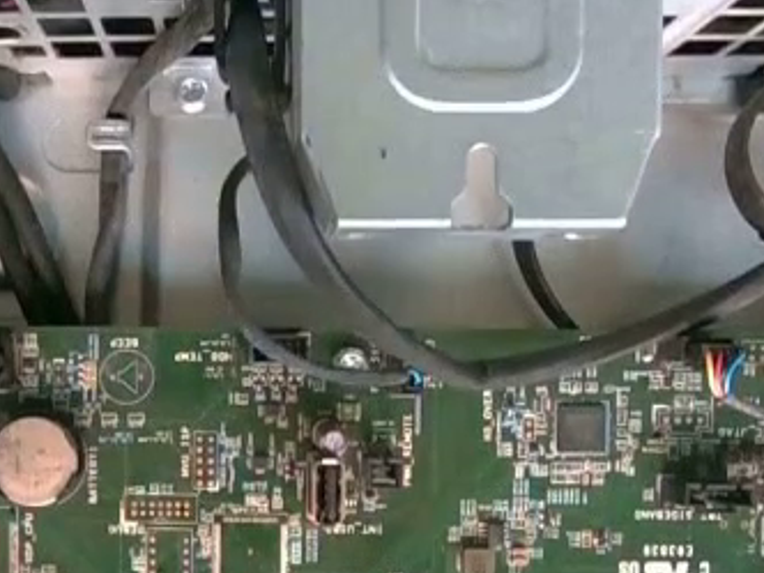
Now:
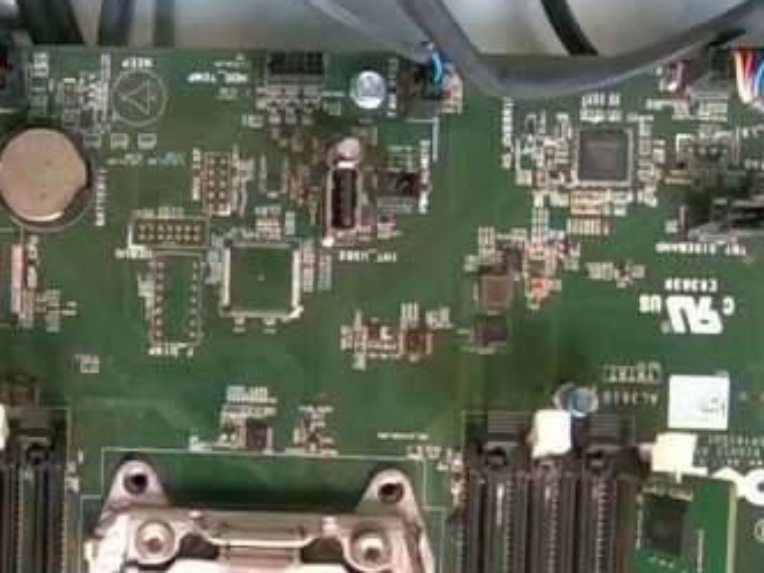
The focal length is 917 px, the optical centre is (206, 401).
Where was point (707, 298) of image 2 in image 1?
[684, 562]
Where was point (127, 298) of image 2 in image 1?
[121, 572]
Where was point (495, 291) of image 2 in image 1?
[478, 562]
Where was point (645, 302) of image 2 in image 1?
[624, 568]
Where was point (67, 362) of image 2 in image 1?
out of view
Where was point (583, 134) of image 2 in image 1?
[561, 406]
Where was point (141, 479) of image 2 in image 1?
out of view
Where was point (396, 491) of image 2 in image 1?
out of view
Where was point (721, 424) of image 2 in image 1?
out of view
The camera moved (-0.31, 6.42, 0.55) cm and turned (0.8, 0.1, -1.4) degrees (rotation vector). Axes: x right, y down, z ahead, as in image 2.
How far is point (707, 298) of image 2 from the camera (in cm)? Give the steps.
Same point in image 1: (684, 562)
Lens distortion: small
With the camera's turn undone = (684, 562) rotated by (-0.8, -0.1, 1.4) degrees = (679, 587)
Shift in y = 587 - 298 = 289 px
Pixels from centre = 587 - 401 = 186 px
Depth = (focal length * move down - pixels from centre * move ahead) / shift = (917 * 6.42 - 186 * 0.55) / 289 = (5887.14 - 102.3) / 289 = 5784.84 / 289 = 20.0 cm
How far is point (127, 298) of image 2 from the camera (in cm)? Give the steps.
Same point in image 1: (121, 572)
Lens distortion: small
With the camera's turn undone = (121, 572) rotated by (-0.8, -0.1, 1.4) degrees = (115, 583)
Shift in y = 583 - 298 = 285 px
Pixels from centre = 583 - 401 = 182 px
Depth = (focal length * move down - pixels from centre * move ahead) / shift = (917 * 6.42 - 182 * 0.55) / 285 = (5887.14 - 100.1) / 285 = 5787.04 / 285 = 20.3 cm
